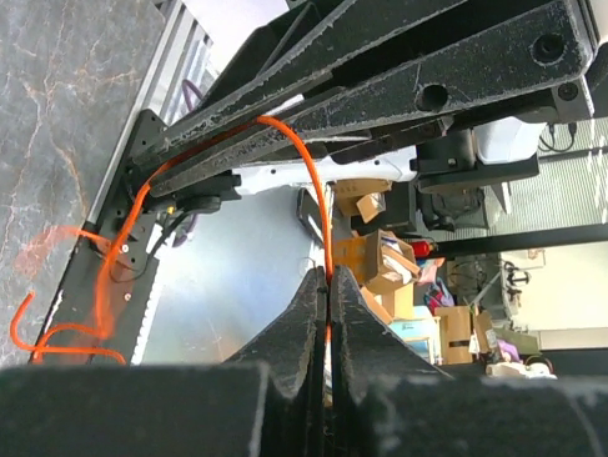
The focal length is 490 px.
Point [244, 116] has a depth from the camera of 14.2 cm.
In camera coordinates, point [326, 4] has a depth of 15.7 cm.
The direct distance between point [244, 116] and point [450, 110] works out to 5.9 cm.
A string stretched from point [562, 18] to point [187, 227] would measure 59.8 cm.
